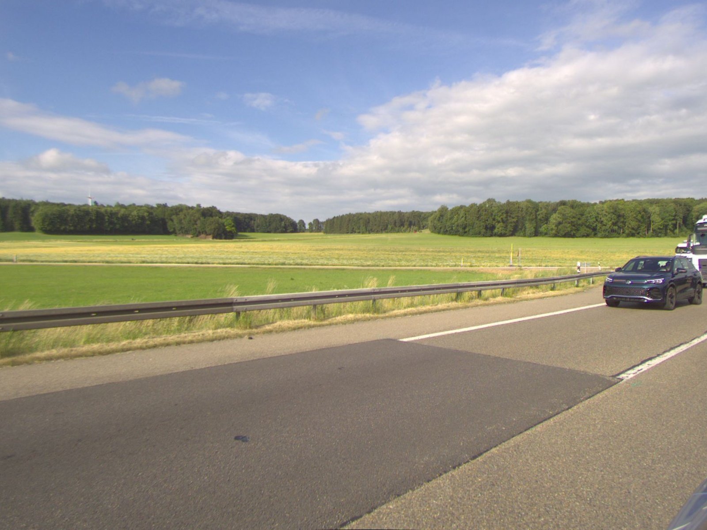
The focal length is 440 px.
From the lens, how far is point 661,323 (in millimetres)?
9949

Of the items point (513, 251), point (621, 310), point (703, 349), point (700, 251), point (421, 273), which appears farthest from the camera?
point (513, 251)

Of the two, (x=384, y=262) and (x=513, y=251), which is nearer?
(x=513, y=251)

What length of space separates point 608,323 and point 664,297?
4.34m

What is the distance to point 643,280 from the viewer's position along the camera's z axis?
42.5ft

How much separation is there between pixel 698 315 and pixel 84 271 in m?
68.4

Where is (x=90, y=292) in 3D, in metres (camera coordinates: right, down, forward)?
(-20.51, 2.02, 35.06)

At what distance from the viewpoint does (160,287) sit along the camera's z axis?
126 ft

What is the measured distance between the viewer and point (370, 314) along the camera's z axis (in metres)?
11.4

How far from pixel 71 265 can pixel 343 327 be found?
256 feet

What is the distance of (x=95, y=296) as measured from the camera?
31635 millimetres

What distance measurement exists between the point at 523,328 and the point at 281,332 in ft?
17.1

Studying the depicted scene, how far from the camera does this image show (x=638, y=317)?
36.4ft

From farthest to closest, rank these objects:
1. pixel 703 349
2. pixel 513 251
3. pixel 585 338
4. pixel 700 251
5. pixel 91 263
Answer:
pixel 91 263 > pixel 513 251 > pixel 700 251 > pixel 585 338 > pixel 703 349

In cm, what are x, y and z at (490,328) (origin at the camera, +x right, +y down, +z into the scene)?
(301, 134, 953)

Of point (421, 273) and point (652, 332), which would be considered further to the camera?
point (421, 273)

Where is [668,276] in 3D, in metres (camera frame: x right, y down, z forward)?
(9.47, 0.34, 12.86)

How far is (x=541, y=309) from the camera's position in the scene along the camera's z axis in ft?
42.7

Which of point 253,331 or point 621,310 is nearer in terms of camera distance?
point 253,331

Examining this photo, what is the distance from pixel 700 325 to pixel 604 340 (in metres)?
3.57

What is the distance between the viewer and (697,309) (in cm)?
1240

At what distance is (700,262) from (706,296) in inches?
288

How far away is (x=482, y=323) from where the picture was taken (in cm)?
1032
